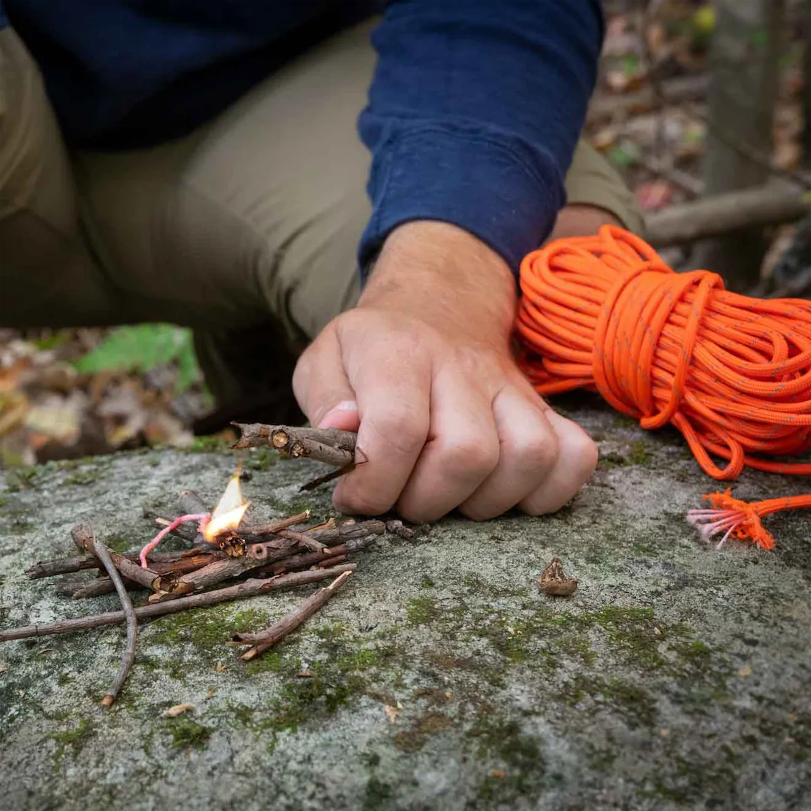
> Distance from the green plant leaf seen at (143, 351) to the broken stick seen at (127, 616)? Report lengths in millimetres. Tell me briefly.
Approximately 630 mm.
> Distance from the spot at (345, 354) to the long thin stick seen at (96, 563)? Report lengths in millimetres. Tell me briefly.
Approximately 116 mm.
> Distance from the spot at (303, 276) to the spot at (487, 54)? Report lengths in millimetres. Tell me briefly.
Approximately 138 mm.
> Compute the depth of the spot at (487, 54) in camera coordinates. Report lengths in millimetres. Tell me briefly.
That's 581 mm.
> Which is the far one, the green plant leaf seen at (143, 351) or the long thin stick seen at (96, 563)? Tell me briefly.
The green plant leaf.
